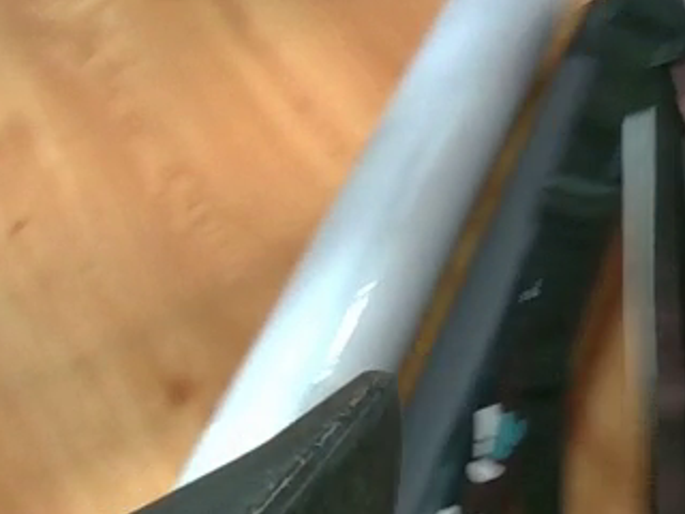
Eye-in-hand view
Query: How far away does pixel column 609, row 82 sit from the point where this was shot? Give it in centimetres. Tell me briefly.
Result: Looking through the camera, pixel column 609, row 82 is about 27.4 centimetres away.
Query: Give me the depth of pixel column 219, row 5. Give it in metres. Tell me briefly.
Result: Seen from the camera, pixel column 219, row 5 lies at a depth of 0.597 metres.
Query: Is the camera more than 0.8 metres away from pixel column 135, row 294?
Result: no
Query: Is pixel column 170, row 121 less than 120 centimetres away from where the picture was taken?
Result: yes
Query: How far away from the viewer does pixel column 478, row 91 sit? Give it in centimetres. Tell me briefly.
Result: The camera sees pixel column 478, row 91 at a depth of 46.6 centimetres.
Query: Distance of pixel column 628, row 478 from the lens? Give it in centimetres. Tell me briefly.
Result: From the lens, pixel column 628, row 478 is about 41.9 centimetres away.
